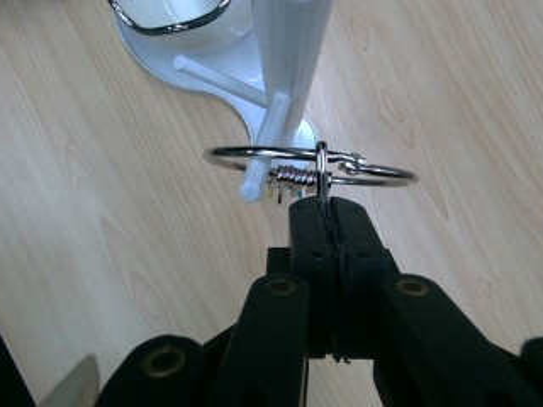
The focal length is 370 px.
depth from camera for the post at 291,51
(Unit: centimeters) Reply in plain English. From the lens, the post at 291,51 is about 11.2 cm away.
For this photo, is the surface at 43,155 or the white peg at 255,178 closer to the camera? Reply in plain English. Comparing the surface at 43,155 with the white peg at 255,178, the nearer to the camera is the white peg at 255,178.
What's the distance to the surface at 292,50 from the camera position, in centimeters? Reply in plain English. The distance between the lens and the surface at 292,50 is 11.1 cm.
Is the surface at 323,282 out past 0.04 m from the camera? yes
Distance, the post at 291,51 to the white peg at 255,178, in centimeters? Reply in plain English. The post at 291,51 and the white peg at 255,178 sit about 4.4 cm from each other.
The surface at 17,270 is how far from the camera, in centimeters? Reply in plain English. Seen from the camera, the surface at 17,270 lies at a depth of 33.8 cm.
